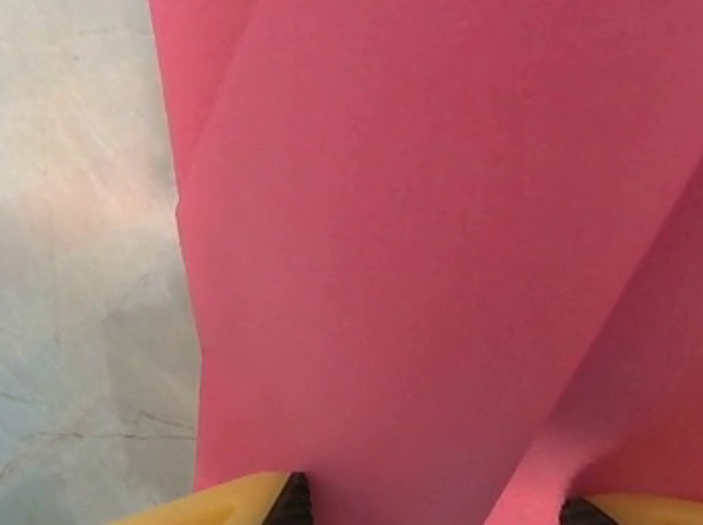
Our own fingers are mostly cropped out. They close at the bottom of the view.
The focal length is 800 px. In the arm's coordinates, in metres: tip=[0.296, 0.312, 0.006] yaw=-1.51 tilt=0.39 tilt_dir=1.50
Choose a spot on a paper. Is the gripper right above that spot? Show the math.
Paper: pixel (614, 86)
Where the gripper would land: (453, 511)
Error right in the image ~ 0.015 m
Error up in the image ~ 0.051 m
Image right, in the arm's axes = (cos(yaw), sin(yaw)) = (cos(-1.51), sin(-1.51)) = (0.061, -0.998)
Image up, in the arm's axes = (-sin(yaw), cos(yaw)) = (0.998, 0.061)
Move = error right * image right + error up * image up = 0.015 * (0.061, -0.998) + 0.051 * (0.998, 0.061) = (0.052, -0.012) m
Target = tip + move = (0.296, 0.312) + (0.052, -0.012) = (0.348, 0.300) m
Distance to move = sqrt(0.052**2 + (-0.012)**2) = 0.053 m
Lined up (within 0.02 m)? 0.053 >= 0.02, so no
